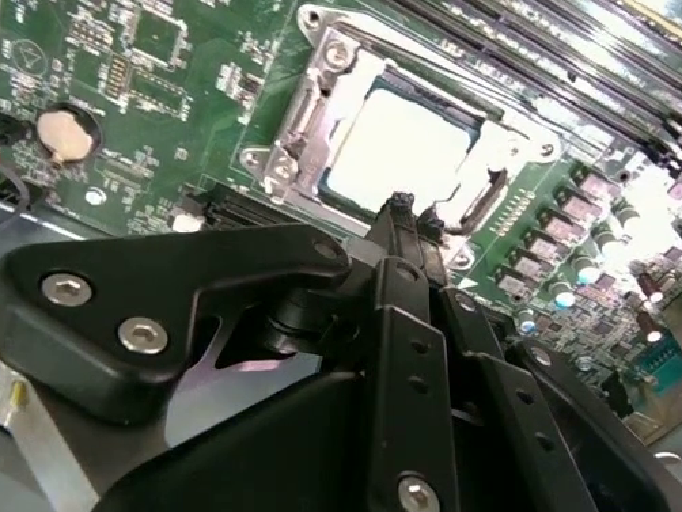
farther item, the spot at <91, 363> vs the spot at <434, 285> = the spot at <434, 285>
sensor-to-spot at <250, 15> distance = 18.0 centimeters
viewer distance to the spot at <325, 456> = 7.0 centimeters
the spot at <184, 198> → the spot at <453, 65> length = 10.6 centimeters
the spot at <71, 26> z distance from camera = 18.8 centimeters
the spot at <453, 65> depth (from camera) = 18.0 centimeters
